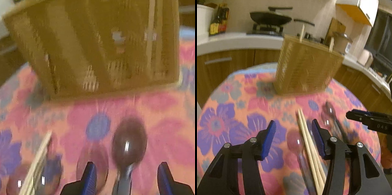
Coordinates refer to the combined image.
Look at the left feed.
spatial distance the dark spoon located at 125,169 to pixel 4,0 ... 886 mm
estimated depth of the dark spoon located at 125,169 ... 168 mm
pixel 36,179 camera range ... 193 mm
